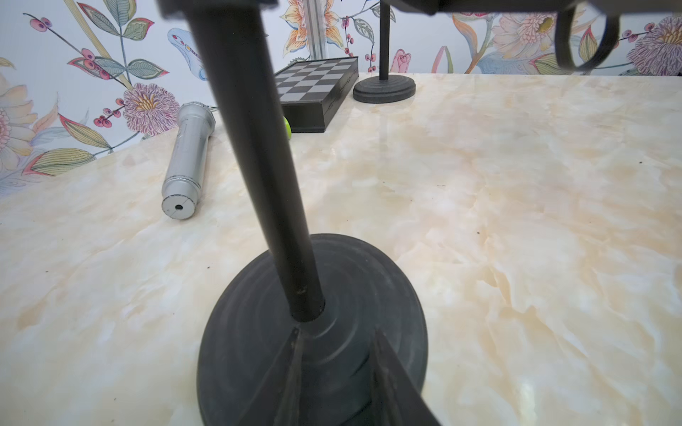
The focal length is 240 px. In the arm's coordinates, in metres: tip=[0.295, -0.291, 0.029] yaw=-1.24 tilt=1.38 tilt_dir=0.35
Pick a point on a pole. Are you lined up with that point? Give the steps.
Pole: at (235, 74)
Spot straight below the gripper: (339, 347)
Gap right in the picture ≈ -0.012 m
Gap up in the picture ≈ 0.011 m
Picture right, in the arm's axes = (cos(yaw), sin(yaw)) = (cos(-1.24), sin(-1.24)) = (0.325, -0.946)
Picture up, in the arm's axes = (-sin(yaw), cos(yaw)) = (0.946, 0.325)
Move = gap right × picture right + gap up × picture up = -0.012 × (0.325, -0.946) + 0.011 × (0.946, 0.325) = (0.007, 0.015) m
New position = tip + move = (0.295, -0.291) + (0.007, 0.015) = (0.302, -0.276) m
Length of the move = √(0.007² + 0.015²) = 0.017 m
Lined up (within 0.02 m)? 0.017 < 0.02, so yes
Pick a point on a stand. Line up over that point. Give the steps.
Stand: at (382, 89)
Spot straight below the gripper: (339, 347)
Gap right in the picture ≈ 0.076 m
Gap up in the picture ≈ 0.396 m
Picture right, in the arm's axes = (cos(yaw), sin(yaw)) = (cos(-1.24), sin(-1.24)) = (0.325, -0.946)
Picture up, in the arm's axes = (-sin(yaw), cos(yaw)) = (0.946, 0.325)
Move = gap right × picture right + gap up × picture up = 0.076 × (0.325, -0.946) + 0.396 × (0.946, 0.325) = (0.399, 0.057) m
New position = tip + move = (0.295, -0.291) + (0.399, 0.057) = (0.694, -0.234) m
Length of the move = √(0.399² + 0.057²) = 0.403 m
Lined up before moving (within 0.02 m)? 0.403 ≥ 0.02, so no
